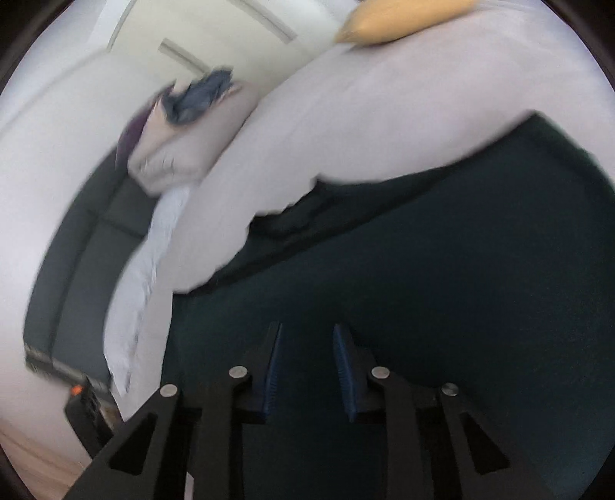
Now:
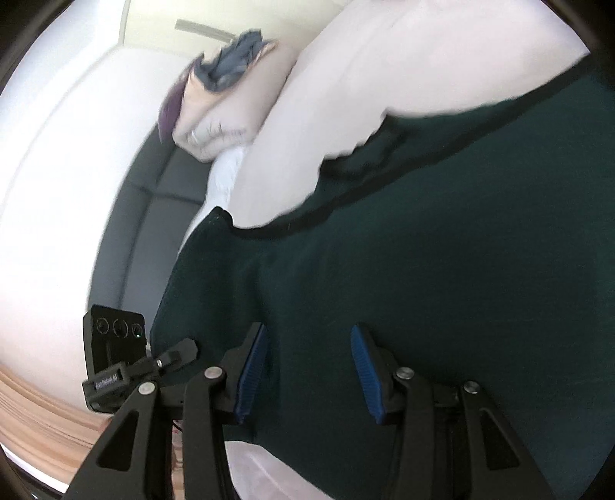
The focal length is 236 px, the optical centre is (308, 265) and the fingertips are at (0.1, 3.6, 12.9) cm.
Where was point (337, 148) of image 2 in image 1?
[268, 207]
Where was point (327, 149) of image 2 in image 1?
[260, 205]
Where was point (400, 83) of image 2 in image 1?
[339, 146]
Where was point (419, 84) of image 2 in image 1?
[355, 148]
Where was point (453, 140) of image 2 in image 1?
[378, 206]
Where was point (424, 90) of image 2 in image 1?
[358, 156]
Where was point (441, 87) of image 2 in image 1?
[374, 154]
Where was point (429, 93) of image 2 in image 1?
[362, 160]
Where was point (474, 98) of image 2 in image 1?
[397, 170]
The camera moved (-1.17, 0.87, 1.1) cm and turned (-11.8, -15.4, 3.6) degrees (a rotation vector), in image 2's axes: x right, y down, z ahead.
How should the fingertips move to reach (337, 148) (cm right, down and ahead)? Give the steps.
Same point in image 1: (268, 207)
Lens distortion: small
Without the rotation = (268, 207) rotated by (11.8, 15.4, -3.6) degrees = (326, 154)
Shift in x = 326 - 337 = -11 px
Pixels from centre = 326 - 308 = 18 px
Depth = (focal length × move right - pixels from centre × move ahead) / shift = (236 × (-1.17) - 18 × 1.1) / (-11) = (-276.12 - 19.8) / (-11) = -295.92 / (-11) = 26.9 cm
Right of the camera ≈ 3.7 cm
Down from the camera ≈ -14.6 cm
Offset = (right, down, depth) - fingertips = (3.7, -14.6, 26.9) - (0.1, 3.6, 12.9) = (3.6, -18.2, 14.0) cm
Between the fingers? no
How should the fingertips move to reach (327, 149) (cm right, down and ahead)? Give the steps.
Same point in image 1: (260, 205)
Lens distortion: small
Without the rotation = (260, 205) rotated by (11.8, 15.4, -3.6) degrees = (318, 153)
Shift in x = 318 - 327 = -9 px, too small to triangulate
Depth ≈ 29.6 cm
Right of the camera ≈ 2.7 cm
Down from the camera ≈ -15.9 cm
Offset = (right, down, depth) - fingertips = (2.7, -15.9, 29.6) - (0.1, 3.6, 12.9) = (2.6, -19.5, 16.7) cm
Between the fingers? no
